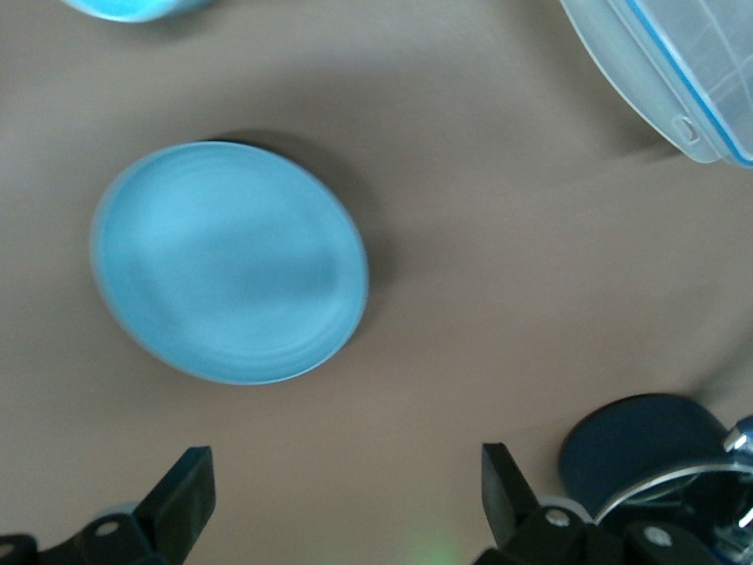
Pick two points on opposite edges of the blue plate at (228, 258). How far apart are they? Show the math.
Real size ≈ 21.3 cm
Edges: (96, 218), (364, 307)
Apparent size = √((364 − 96)² + (307 − 218)²) = 282 px
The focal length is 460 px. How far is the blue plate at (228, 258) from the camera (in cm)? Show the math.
Distance = focal length × real size / apparent size = 460 × 21.3 / 282 = 34.7 cm
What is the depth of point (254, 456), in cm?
45.8
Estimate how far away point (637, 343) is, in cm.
39.5
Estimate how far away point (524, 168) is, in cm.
32.7
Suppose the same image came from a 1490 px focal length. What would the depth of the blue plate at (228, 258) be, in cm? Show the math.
Distance = focal length × real size / apparent size = 1490 × 21.3 / 282 = 112.5 cm
